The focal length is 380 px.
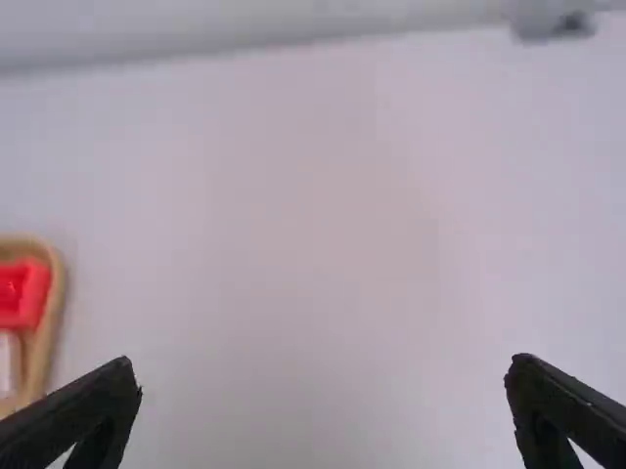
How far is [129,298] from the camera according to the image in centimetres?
22.2

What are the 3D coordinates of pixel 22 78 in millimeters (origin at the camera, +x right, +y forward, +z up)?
(-273, 345, 146)

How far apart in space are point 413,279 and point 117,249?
0.602 feet

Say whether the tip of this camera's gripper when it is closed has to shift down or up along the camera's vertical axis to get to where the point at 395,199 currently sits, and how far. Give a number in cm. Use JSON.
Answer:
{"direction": "up", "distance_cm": 5.9}

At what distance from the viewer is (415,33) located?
350mm

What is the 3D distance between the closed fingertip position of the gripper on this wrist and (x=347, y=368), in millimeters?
106

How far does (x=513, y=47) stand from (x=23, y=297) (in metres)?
0.395

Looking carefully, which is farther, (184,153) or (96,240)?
(184,153)

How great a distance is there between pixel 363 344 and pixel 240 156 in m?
0.158

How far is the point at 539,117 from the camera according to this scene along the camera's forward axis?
0.278 metres

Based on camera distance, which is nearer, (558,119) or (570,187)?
(570,187)

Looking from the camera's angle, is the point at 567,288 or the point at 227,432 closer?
the point at 227,432

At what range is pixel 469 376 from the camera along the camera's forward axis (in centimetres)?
19.0

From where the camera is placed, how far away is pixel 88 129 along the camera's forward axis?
0.982ft

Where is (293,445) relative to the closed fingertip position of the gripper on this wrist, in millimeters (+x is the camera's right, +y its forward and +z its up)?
(-13, 84, -63)

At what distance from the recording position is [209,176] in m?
0.267

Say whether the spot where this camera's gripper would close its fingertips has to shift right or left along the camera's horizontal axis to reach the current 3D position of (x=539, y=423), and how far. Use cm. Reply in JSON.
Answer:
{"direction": "right", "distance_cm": 4.7}

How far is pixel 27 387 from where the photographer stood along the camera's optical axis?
194 mm

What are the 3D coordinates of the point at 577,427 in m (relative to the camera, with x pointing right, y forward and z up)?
(0.047, 0.069, -0.035)

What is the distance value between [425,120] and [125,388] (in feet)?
0.854

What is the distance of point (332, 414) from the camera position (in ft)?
0.606

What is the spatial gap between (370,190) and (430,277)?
71 millimetres

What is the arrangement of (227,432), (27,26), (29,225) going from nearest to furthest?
(227,432) < (29,225) < (27,26)

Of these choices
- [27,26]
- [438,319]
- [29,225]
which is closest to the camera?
[438,319]

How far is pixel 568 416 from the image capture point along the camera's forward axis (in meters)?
0.072

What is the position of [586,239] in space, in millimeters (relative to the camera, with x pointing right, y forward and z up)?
(157, 224, -1)

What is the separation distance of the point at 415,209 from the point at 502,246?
0.056 meters
